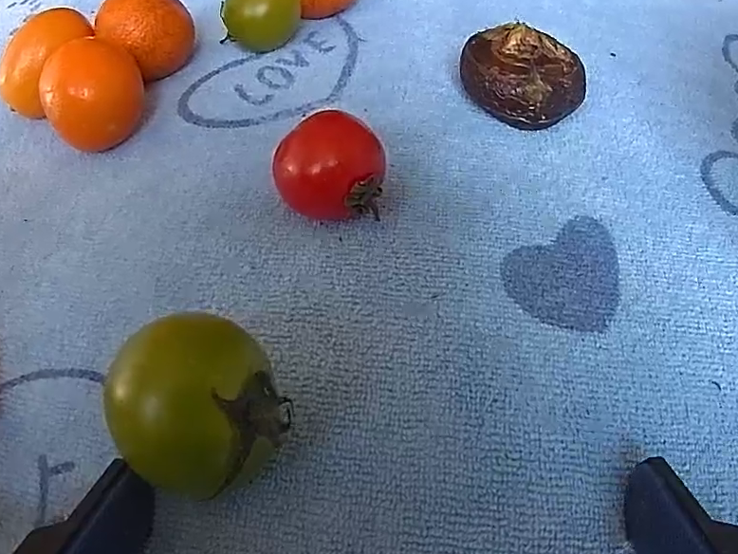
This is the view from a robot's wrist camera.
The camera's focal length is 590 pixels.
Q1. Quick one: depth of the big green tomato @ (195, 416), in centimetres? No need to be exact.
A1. 9 cm, roughly.

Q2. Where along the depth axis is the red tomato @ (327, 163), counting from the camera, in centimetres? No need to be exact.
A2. I'd estimate 14 cm.

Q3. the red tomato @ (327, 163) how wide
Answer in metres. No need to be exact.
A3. Probably around 0.03 m.

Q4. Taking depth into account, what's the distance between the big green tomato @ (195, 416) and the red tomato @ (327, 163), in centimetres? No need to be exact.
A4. Best guess: 7 cm.

